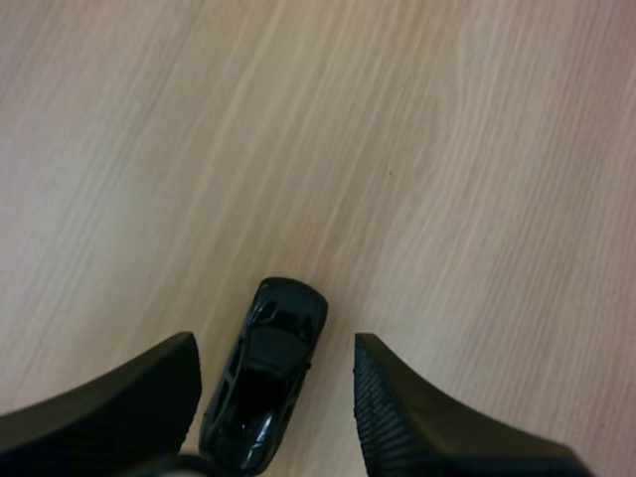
Q: distance from camera to the small black toy car at pixel x=267, y=383? Reply in plain English.
A: Its depth is about 12.8 centimeters.
Q: distance from camera to the spot at pixel x=496, y=137? Reply in plain English.
A: Its depth is about 16.5 centimeters.
Q: distance from camera to the spot at pixel x=192, y=106? Reply in plain English.
A: Its depth is about 15.1 centimeters.
